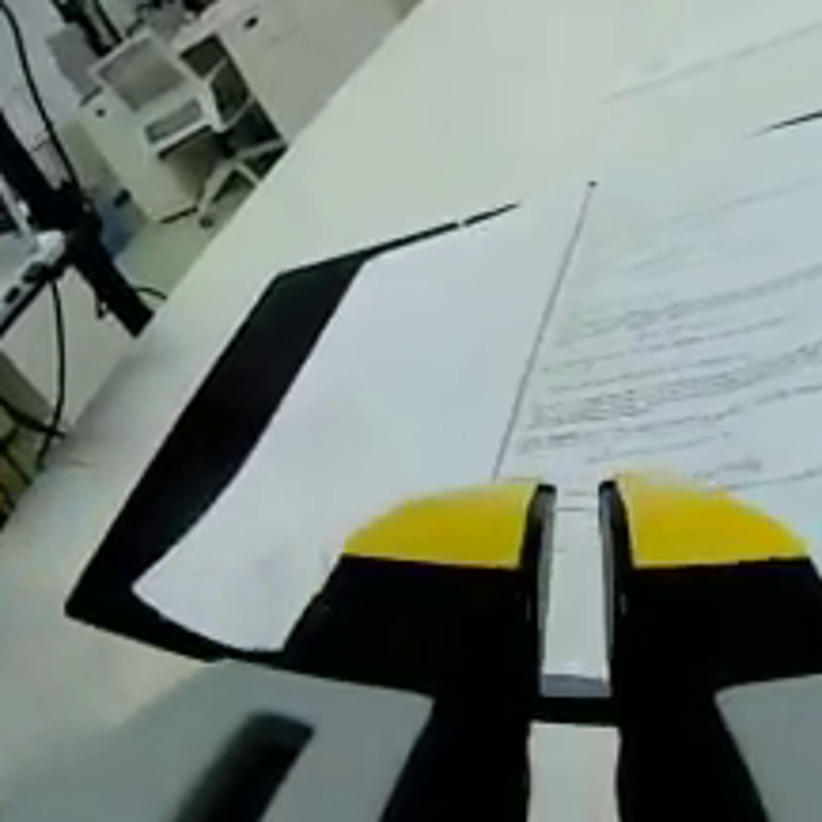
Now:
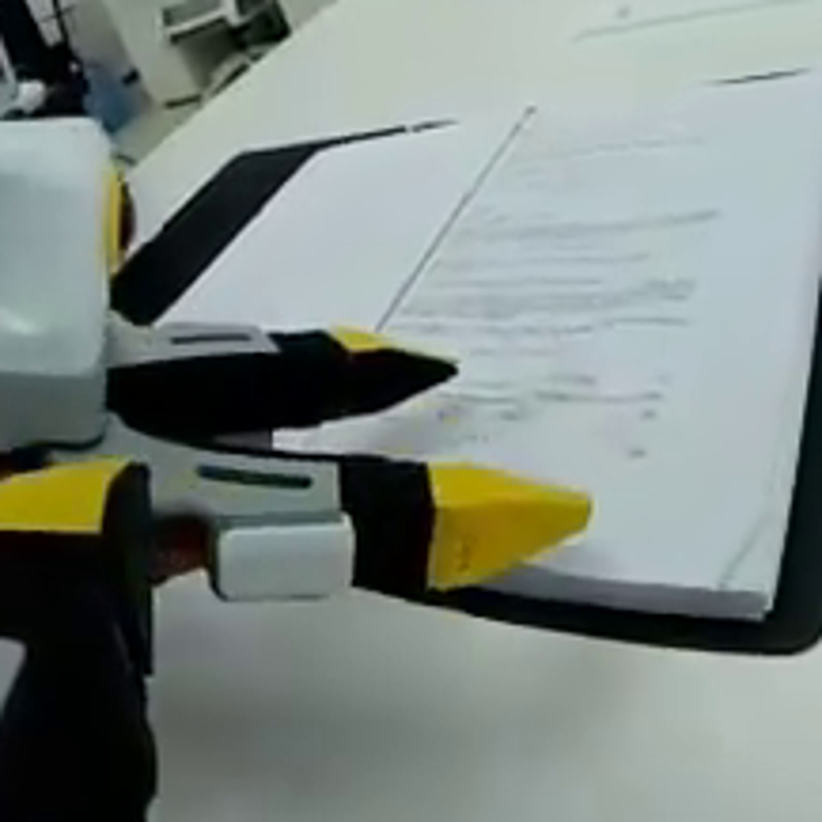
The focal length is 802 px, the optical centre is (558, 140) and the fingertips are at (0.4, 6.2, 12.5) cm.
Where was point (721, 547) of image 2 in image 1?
out of view
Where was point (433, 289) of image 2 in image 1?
[553, 395]
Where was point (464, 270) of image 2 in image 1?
[580, 370]
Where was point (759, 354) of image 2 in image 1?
out of view
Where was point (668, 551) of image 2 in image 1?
out of view
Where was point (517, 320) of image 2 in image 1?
[657, 413]
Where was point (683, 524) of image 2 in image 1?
out of view
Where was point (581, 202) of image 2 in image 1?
[684, 276]
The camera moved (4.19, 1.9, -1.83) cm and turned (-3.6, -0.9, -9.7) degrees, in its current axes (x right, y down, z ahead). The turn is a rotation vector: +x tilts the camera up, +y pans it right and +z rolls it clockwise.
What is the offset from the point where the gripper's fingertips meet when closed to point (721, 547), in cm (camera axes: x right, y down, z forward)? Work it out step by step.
Match in image 1: out of view, so can't triangulate
Estimated depth ≈ 19.6 cm
Right of the camera ≈ 4.5 cm
Down from the camera ≈ 11.1 cm
Offset = (right, down, depth) − fingertips = (4.5, 11.1, 19.6) − (0.4, 6.2, 12.5) = (4.1, 4.9, 7.1) cm
Would closing now pinch that exact spot? no
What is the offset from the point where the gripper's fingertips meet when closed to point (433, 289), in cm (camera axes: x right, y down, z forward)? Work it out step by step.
Match in image 1: (553, 395)
Lens distortion: small
With the camera's turn undone = (553, 395) rotated by (3.6, 0.9, 9.7) degrees = (528, 337)
Disparity in x = 528 − 433 = 95 px
Pixels from centre = 528 − 558 = -30 px
Depth = (focal length × move right − pixels from centre × move ahead) ÷ disparity = (802 × 4.19 − (-30) × (-1.83)) ÷ 95 = (3360.38 − 54.9) ÷ 95 = 3305.48 ÷ 95 = 34.8 cm
Right of the camera ≈ -5.5 cm
Down from the camera ≈ 6.6 cm
Offset = (right, down, depth) − fingertips = (-5.5, 6.6, 34.8) − (0.4, 6.2, 12.5) = (-5.9, 0.4, 22.3) cm
Would closing now pinch that exact spot? no
